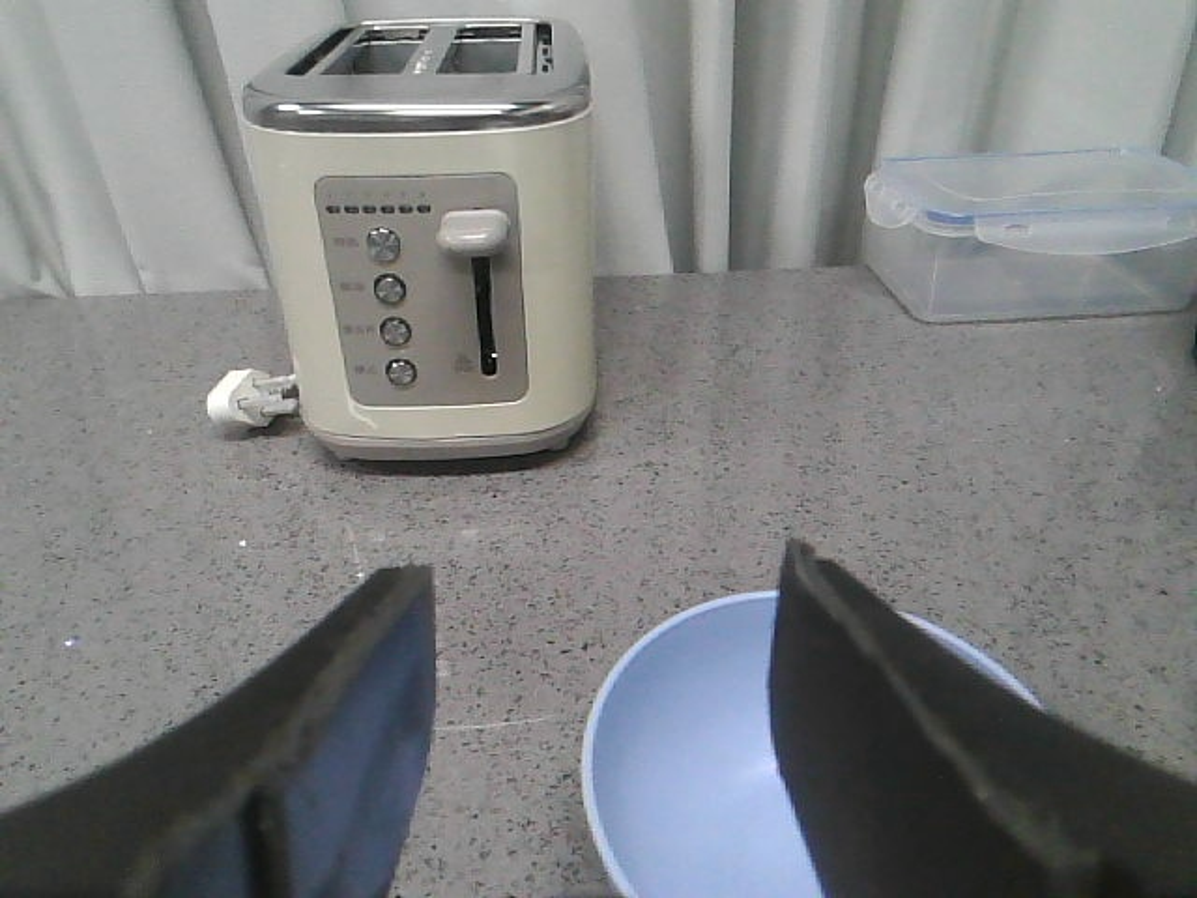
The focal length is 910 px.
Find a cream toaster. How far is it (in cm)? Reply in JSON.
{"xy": [421, 148], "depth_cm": 36.9}
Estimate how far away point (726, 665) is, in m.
0.30
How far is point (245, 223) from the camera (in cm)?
64.7
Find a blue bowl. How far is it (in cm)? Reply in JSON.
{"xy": [687, 803], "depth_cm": 29.0}
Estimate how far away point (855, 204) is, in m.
0.69
